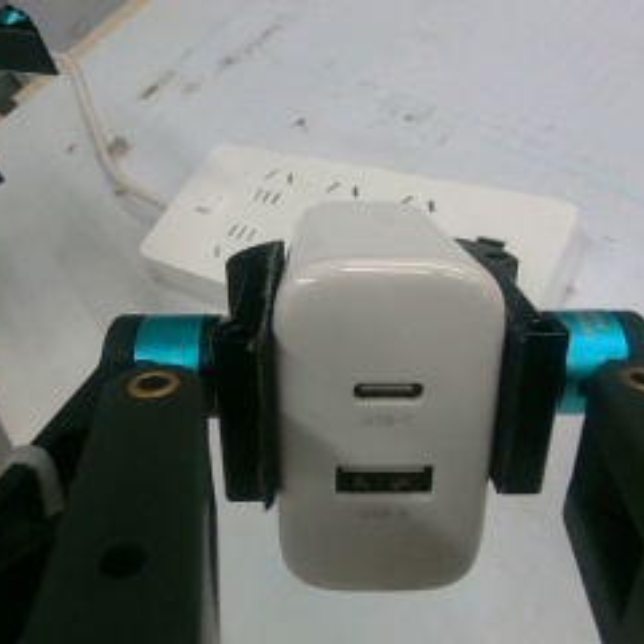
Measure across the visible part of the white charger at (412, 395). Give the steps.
Real size ≈ 3.1 cm
Edge pixels: (280, 395), (495, 395)
Size in pixels = 495 − 280 = 215 px
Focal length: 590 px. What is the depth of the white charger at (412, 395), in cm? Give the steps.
Distance = focal length × real size / size in pixels = 590 × 3.1 / 215 = 8.5 cm
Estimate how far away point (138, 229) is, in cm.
38.5
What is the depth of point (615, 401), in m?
0.071
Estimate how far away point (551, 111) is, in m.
0.313
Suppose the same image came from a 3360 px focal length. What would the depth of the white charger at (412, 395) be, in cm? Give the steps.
Distance = focal length × real size / size in pixels = 3360 × 3.1 / 215 = 48.4 cm
